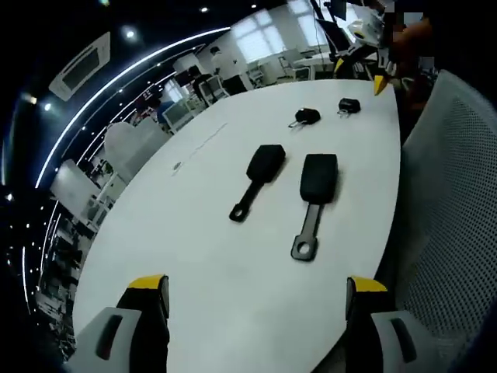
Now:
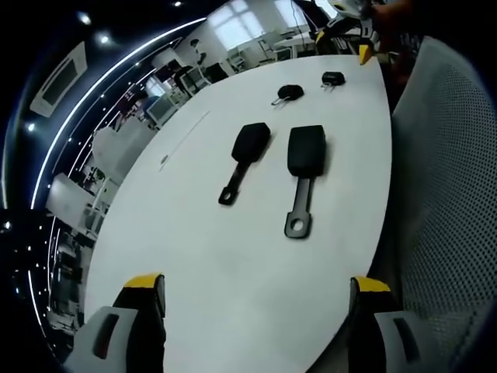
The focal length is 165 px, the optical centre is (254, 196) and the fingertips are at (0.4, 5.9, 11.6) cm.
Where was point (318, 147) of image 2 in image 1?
[331, 176]
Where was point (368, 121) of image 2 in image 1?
[379, 151]
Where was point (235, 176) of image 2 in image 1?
[248, 195]
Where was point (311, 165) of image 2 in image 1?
[322, 193]
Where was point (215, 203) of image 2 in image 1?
[225, 218]
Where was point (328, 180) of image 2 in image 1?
[337, 207]
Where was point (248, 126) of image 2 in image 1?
[264, 146]
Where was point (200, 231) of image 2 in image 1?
[208, 243]
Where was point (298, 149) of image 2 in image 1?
[312, 176]
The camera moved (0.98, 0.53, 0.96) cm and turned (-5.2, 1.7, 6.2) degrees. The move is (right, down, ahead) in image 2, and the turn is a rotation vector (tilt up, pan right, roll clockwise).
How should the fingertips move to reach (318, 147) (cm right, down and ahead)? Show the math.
Match in image 1: (331, 176)
Lens distortion: small
Without the rotation = (331, 176) rotated by (5.2, -1.7, -6.2) degrees = (323, 153)
Disparity in y = 153 - 147 = 6 px, too small to triangulate
Depth ≈ 18.7 cm
Right of the camera ≈ 7.9 cm
Down from the camera ≈ -6.1 cm
Offset = (right, down, depth) - fingertips = (7.9, -6.1, 18.7) - (0.4, 5.9, 11.6) = (7.5, -12.0, 7.1) cm
Would closing now pinch that exact spot? no
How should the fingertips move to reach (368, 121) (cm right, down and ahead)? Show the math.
Match in image 1: (379, 151)
Lens distortion: too large to triangulate
Depth ≈ 19.7 cm
Right of the camera ≈ 18.1 cm
Down from the camera ≈ -12.0 cm
Offset = (right, down, depth) - fingertips = (18.1, -12.0, 19.7) - (0.4, 5.9, 11.6) = (17.7, -17.9, 8.1) cm
Would closing now pinch that exact spot? no
